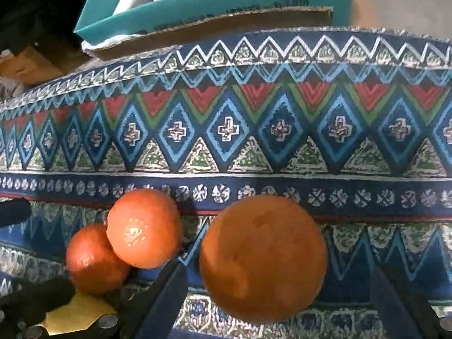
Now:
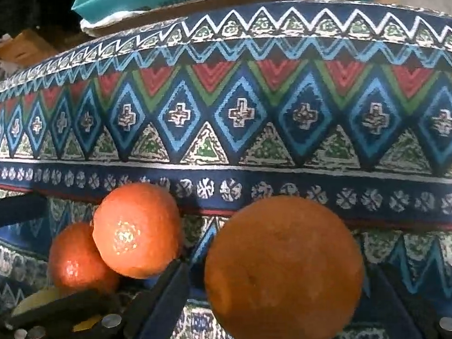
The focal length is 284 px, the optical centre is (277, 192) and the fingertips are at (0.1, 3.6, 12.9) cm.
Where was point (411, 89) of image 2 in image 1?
[370, 102]
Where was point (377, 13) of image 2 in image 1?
[342, 38]
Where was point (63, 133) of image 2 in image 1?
[74, 147]
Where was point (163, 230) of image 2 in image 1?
[165, 228]
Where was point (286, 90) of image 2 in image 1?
[265, 109]
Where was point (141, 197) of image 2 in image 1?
[146, 201]
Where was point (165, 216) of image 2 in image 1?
[167, 217]
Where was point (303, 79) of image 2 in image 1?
[279, 99]
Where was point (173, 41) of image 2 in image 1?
[170, 68]
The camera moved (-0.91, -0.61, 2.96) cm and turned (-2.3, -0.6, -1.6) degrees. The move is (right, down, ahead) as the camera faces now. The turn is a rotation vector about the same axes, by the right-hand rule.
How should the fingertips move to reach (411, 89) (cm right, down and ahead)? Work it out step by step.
Same point in image 1: (370, 102)
Lens distortion: too large to triangulate
Depth ≈ 12.9 cm
Right of the camera ≈ 7.0 cm
Down from the camera ≈ -5.4 cm
From the fingertips = (right, down, depth) - fingertips = (7.0, -5.4, 12.9) - (0.1, 3.6, 12.9) = (6.9, -9.0, 0.0) cm
If I closed now, would that point be between the fingertips? no
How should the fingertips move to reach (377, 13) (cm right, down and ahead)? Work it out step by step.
Same point in image 1: (342, 38)
Lens distortion: too large to triangulate
Depth ≈ 12.9 cm
Right of the camera ≈ 5.6 cm
Down from the camera ≈ -10.0 cm
From the fingertips = (right, down, depth) - fingertips = (5.6, -10.0, 12.9) - (0.1, 3.6, 12.9) = (5.5, -13.6, 0.0) cm
If I closed now, would that point be between the fingertips? no
